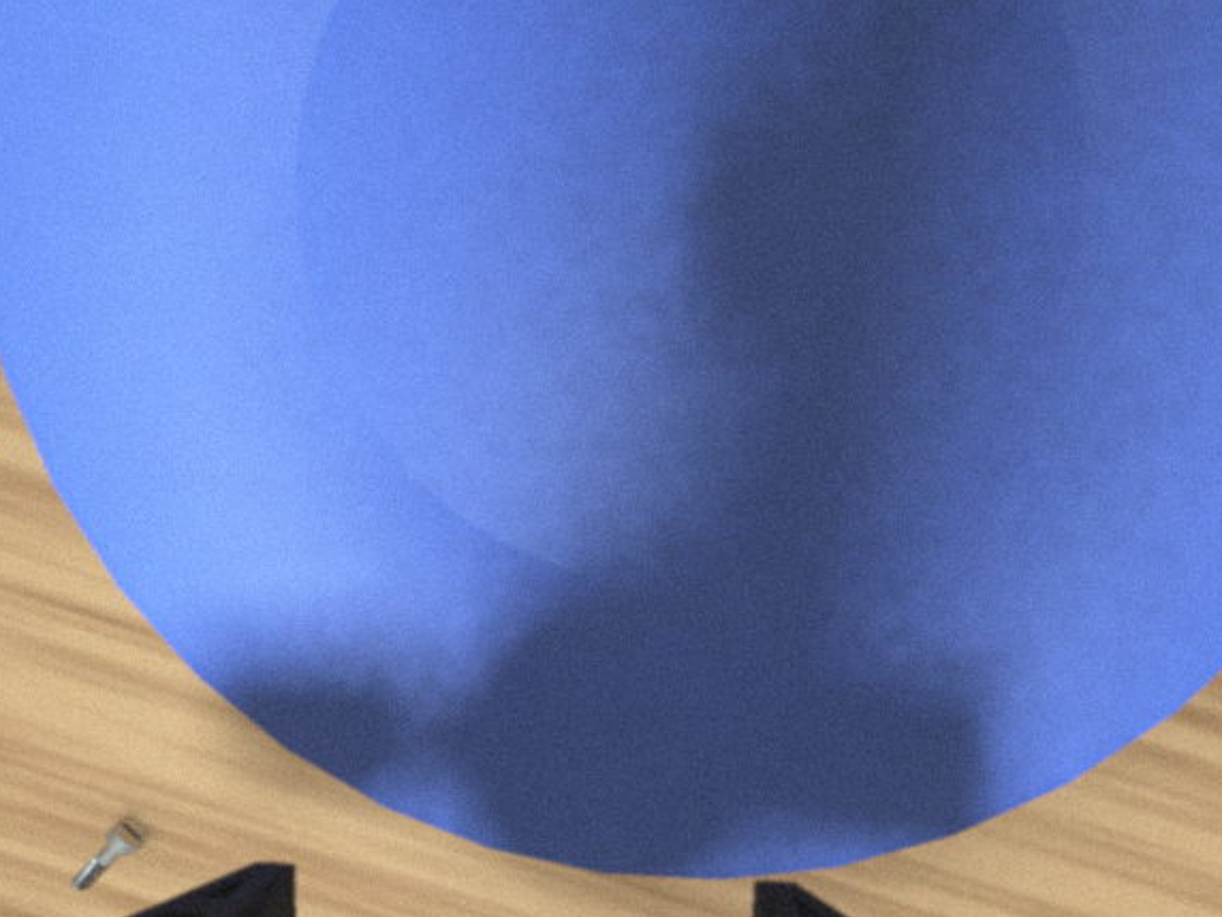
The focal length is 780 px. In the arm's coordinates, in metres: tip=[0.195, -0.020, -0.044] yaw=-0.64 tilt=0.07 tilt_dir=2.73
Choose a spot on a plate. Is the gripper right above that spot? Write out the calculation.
Plate: at (665, 385)
Spot straight below the gripper: (565, 765)
Error right in the picture: about 0.015 m
Error up in the picture: about 0.072 m
Picture right, in the arm's axes = (cos(yaw), sin(yaw)) = (cos(-0.64), sin(-0.64)) = (0.802, -0.597)
Picture up, in the arm's axes = (-sin(yaw), cos(yaw)) = (0.597, 0.802)
Move = error right * picture right + error up * picture up = 0.015 * (0.802, -0.597) + 0.072 * (0.597, 0.802) = (0.055, 0.049) m
Goal = tip + move = (0.195, -0.020) + (0.055, 0.049) = (0.250, 0.029) m
Distance to move = sqrt(0.055^2 + 0.049^2) = 0.074 m
Lined up (within 0.02 m)? 0.074 >= 0.02, so no
